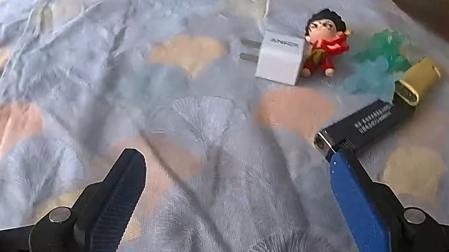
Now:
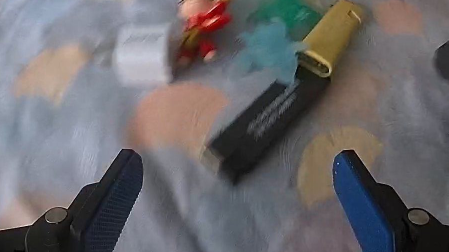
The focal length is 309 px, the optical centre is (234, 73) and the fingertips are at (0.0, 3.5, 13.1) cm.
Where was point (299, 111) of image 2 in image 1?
[390, 125]
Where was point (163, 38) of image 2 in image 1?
[300, 46]
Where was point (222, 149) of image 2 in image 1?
[333, 136]
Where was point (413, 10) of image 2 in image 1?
out of view
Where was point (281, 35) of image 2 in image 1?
[384, 68]
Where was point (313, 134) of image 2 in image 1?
[397, 145]
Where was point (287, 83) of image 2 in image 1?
[386, 102]
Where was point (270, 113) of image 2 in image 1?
[371, 120]
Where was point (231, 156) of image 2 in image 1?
[341, 141]
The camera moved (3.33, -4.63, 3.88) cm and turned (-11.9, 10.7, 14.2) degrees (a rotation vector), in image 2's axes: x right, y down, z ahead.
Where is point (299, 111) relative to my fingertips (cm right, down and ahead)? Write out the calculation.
Match in image 1: (390, 125)
Lens distortion: large, but it mostly cancels out here
Corrected for the turn = (390, 125) rotated by (11.9, -10.7, -14.2) degrees = (323, 29)
Parallax in y = 29 - 111 = -82 px
Pixels from centre = 29 - 73 = -44 px
Depth = (focal length · move down - pixels from centre · move ahead) / parallax = (309 · (-4.63) - (-44) · 3.88) / (-82) = (-1430.67 - (-170.72)) / (-82) = -1259.95 / (-82) = 15.4 cm
Right of the camera = (x - centre x) · depth / focal length = (299 - 234) · 15.4 / 309 = 3.2 cm
Down from the camera = (y - centre y) · depth / focal length = (111 - 73) · 15.4 / 309 = 1.9 cm
Offset = (right, down, depth) - fingertips = (3.2, 1.9, 15.4) - (0.0, 3.5, 13.1) = (3.2, -1.6, 2.3) cm
Is that point where the fingertips would close? no
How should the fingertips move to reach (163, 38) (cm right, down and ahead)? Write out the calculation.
Match in image 1: (300, 46)
Lens distortion: small
Corrected for the turn = (300, 46) rotated by (11.9, -10.7, -14.2) degrees = (226, -28)
Parallax in y = -28 - 38 = -66 px
Pixels from centre = -28 - 73 = -101 px
Depth = (focal length · move down - pixels from centre · move ahead) / parallax = (309 · (-4.63) - (-101) · 3.88) / (-66) = (-1430.67 - (-391.88)) / (-66) = -1038.79 / (-66) = 15.7 cm
Right of the camera = (x - centre x) · depth / focal length = (163 - 234) · 15.7 / 309 = -3.6 cm
Down from the camera = (y - centre y) · depth / focal length = (38 - 73) · 15.7 / 309 = -1.8 cm
Offset = (right, down, depth) - fingertips = (-3.6, -1.8, 15.7) - (0.0, 3.5, 13.1) = (-3.6, -5.3, 2.6) cm
Is that point where the fingertips would close? no
